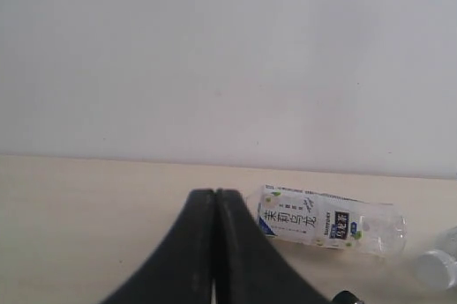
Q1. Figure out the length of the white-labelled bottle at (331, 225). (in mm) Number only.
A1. 178

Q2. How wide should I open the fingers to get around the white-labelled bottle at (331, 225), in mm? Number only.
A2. 60

